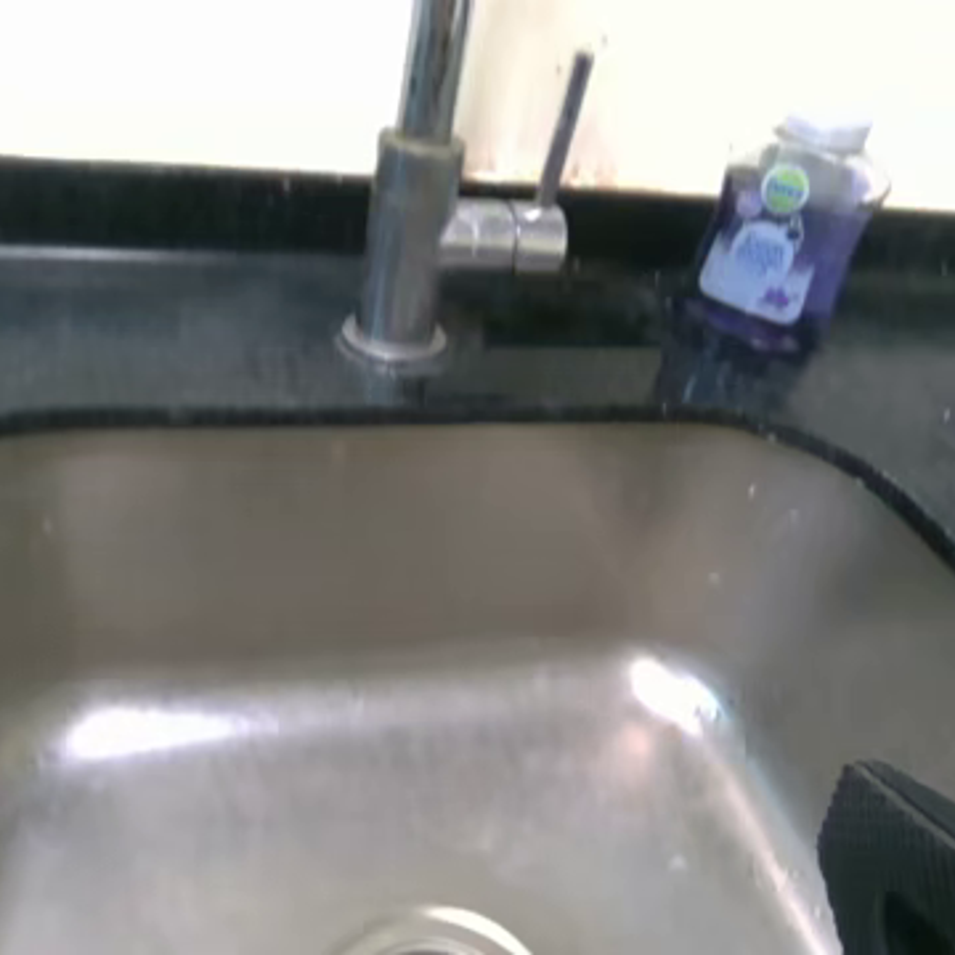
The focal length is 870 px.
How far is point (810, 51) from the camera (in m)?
0.49
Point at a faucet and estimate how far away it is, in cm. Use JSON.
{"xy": [433, 229], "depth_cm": 37.1}
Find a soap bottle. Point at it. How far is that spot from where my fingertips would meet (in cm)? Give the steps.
Where the fingertips would meet: at (411, 745), depth ≈ 9.8 cm
Soap bottle: at (805, 194), depth ≈ 43.9 cm
Ahead = object depth − fingertip depth = 43.9 − 9.8 = 34.1 cm
Right of the fingertips ≈ 20.2 cm
Down from the fingertips ≈ -17.9 cm
Distance = √(ahead² + right² + down²) = √(34.1² + 20.2² + (-17.9)²) = 43.5 cm
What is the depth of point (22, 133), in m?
0.42
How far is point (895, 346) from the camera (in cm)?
47.0
